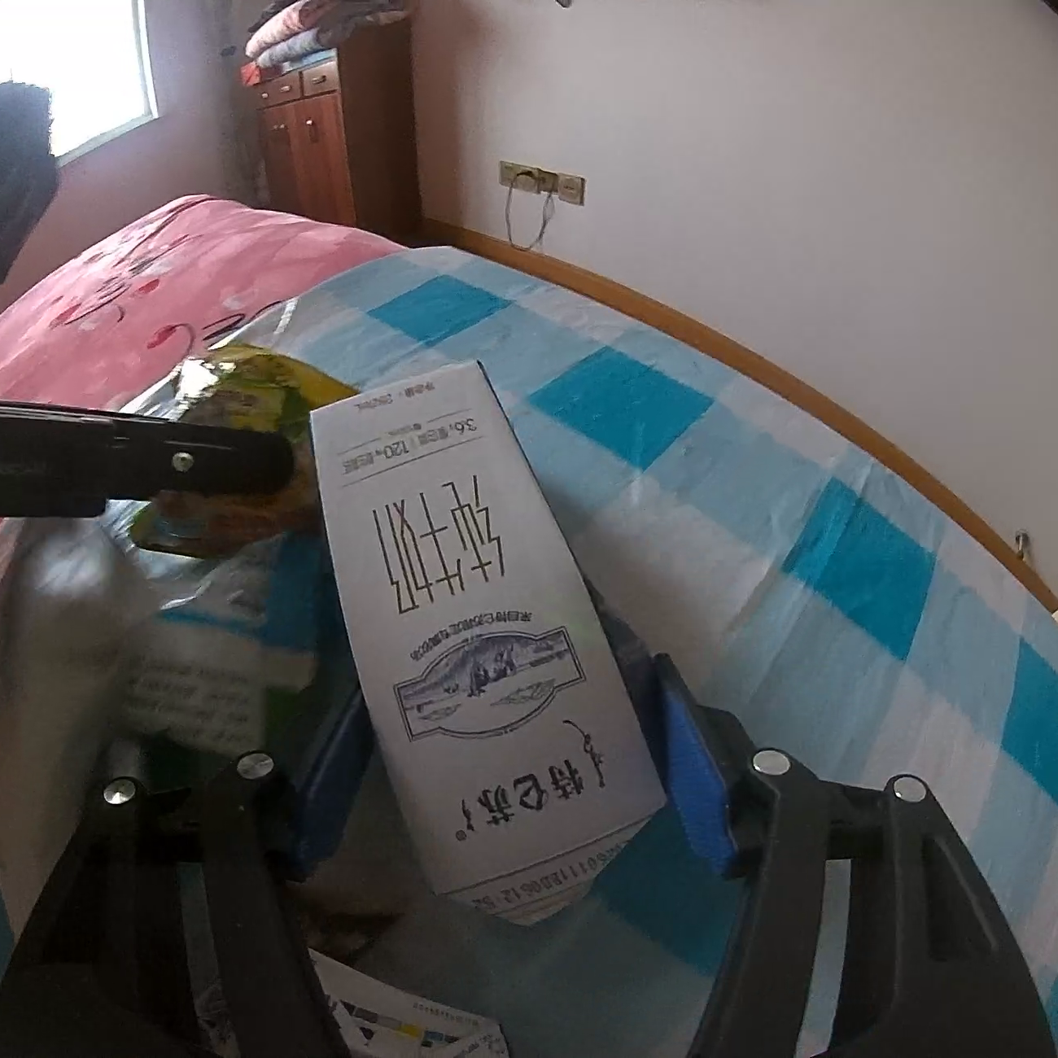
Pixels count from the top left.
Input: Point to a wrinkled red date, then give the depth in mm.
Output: Can't see any wrinkled red date
Input: I want to know how far the wooden cabinet is from the camera. Answer in mm.
Output: 1331 mm
